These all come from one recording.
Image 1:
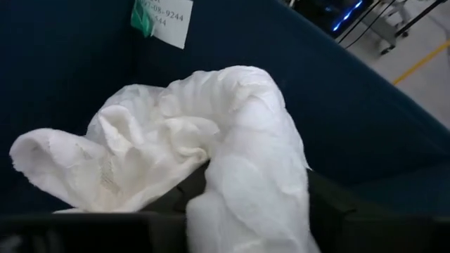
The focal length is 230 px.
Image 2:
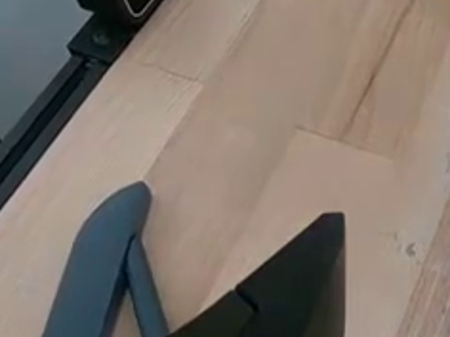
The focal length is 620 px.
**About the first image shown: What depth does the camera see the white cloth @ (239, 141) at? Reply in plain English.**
74 millimeters from the camera.

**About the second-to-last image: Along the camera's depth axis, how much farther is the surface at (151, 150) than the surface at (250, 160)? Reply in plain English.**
74 millimeters farther.

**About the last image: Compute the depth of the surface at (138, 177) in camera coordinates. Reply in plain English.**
About 265 millimeters.

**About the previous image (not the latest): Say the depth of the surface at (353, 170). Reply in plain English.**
Depth: 191 millimeters.

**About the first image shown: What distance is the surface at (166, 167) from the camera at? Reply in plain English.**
Looks like 138 millimeters.

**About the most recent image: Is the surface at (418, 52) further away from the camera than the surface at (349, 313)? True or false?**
True.

